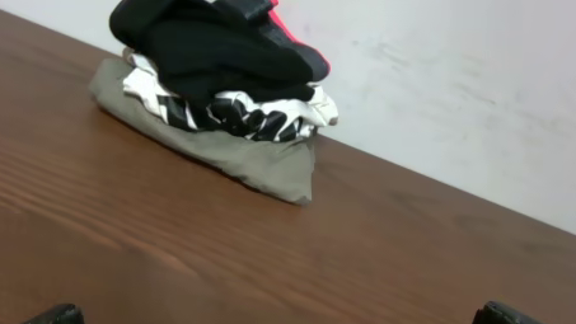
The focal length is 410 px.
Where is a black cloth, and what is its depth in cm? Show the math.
Location: (211, 55)
Opposite edges: (122, 1), (276, 100)
Span in pixels = √((276 - 122)² + (100 - 1)²) = 183 px
Physical span ≈ 19.5 cm
Depth = focal length × physical span / span in pixels = 410 × 19.5 / 183 = 43.7 cm
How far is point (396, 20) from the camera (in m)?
0.542
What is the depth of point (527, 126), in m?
0.592
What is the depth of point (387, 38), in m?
0.554
